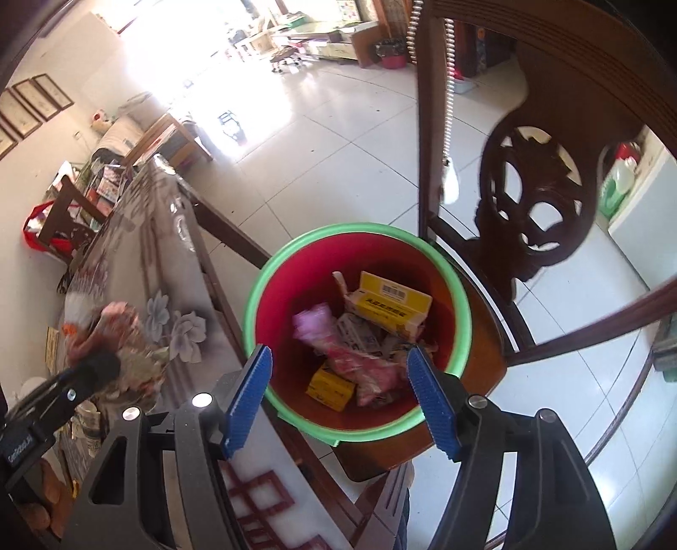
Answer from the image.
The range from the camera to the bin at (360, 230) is 30.5 cm.
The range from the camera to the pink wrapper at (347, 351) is 33.7 cm.
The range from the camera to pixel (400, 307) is 36.0 cm.
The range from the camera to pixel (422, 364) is 10.0 cm.
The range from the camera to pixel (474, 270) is 41.2 cm.
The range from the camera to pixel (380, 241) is 31.3 cm.
